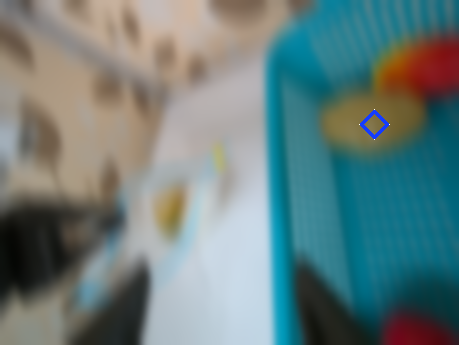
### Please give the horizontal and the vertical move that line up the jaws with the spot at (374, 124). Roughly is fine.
Shift it 149 mm to the right and 21 mm up.

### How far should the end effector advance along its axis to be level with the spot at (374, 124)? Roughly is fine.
Approximately 128 mm.

